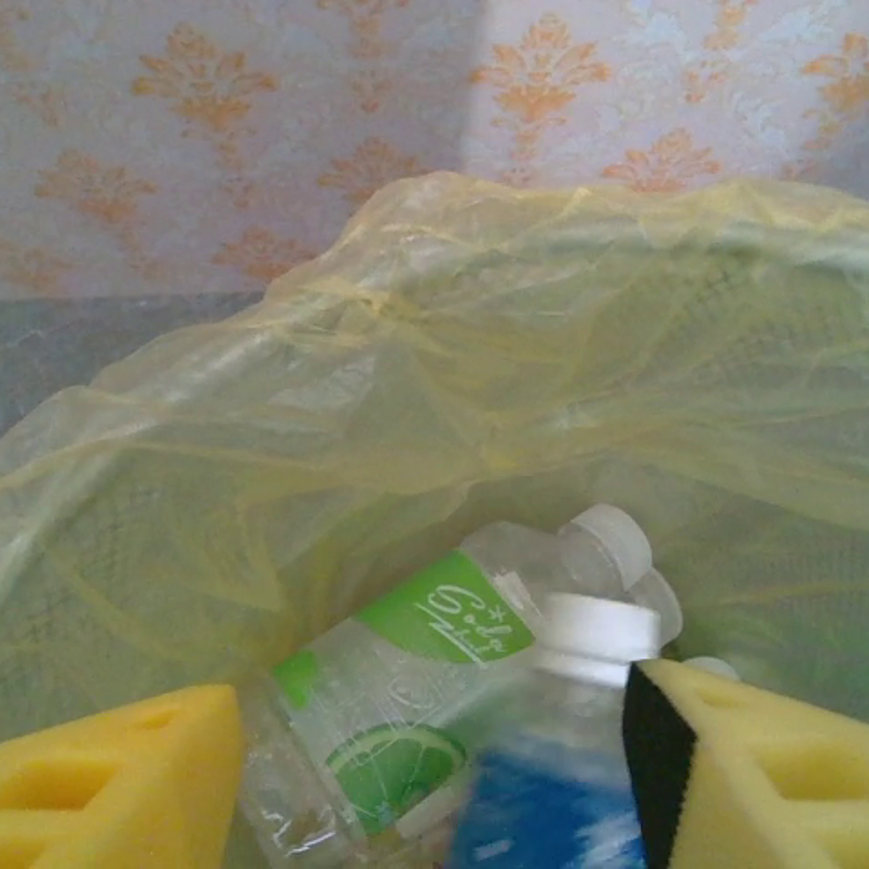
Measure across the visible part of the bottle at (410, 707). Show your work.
True size ≈ 16.1 cm
Endpoints: (247, 817), (649, 548)
Size in the image = √((649 − 247)² + (817 − 548)²) = 484 px
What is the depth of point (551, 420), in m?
0.19
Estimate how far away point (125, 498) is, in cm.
12.2
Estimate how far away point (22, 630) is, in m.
0.12
